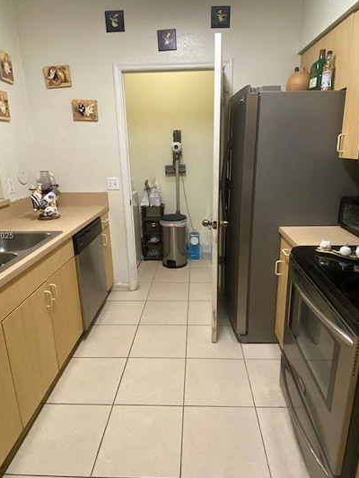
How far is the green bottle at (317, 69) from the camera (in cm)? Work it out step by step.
Opposite edges: (321, 49), (313, 90)
Physical span ≈ 26.3 cm
Apparent span = √((321 − 313)² + (90 − 49)²) = 42 px
Focal length ≈ 300 px
Depth = focal length × physical span ÷ apparent span = 300 × 26.3 ÷ 42 = 187.9 cm
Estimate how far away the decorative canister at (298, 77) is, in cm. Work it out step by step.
Opposite edges: (297, 67), (297, 91)
Physical span ≈ 16.2 cm
Apparent span = 91 − 67 = 24 px
Depth = focal length × physical span ÷ apparent span = 300 × 16.2 ÷ 24 = 202.5 cm
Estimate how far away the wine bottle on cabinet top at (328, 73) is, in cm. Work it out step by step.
Opposite edges: (330, 50), (326, 90)
Physical span ≈ 24.2 cm
Apparent span = √((330 − 326)² + (90 − 50)²) = 40 px
Depth = focal length × physical span ÷ apparent span = 300 × 24.2 ÷ 40 = 181.5 cm
